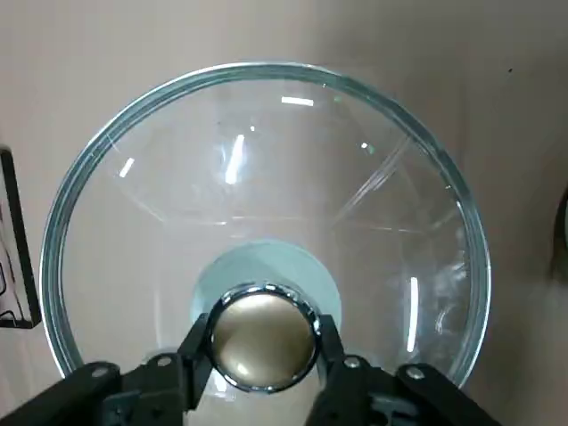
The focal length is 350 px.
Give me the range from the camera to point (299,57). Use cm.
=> Approx. 35.1 cm
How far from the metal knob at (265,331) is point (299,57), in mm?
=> Approx. 298 mm
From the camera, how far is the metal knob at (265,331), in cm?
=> Approx. 13.6 cm
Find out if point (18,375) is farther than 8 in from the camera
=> Yes
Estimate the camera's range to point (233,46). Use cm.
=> Approx. 35.0 cm
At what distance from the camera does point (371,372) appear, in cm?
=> Approx. 10.5 cm
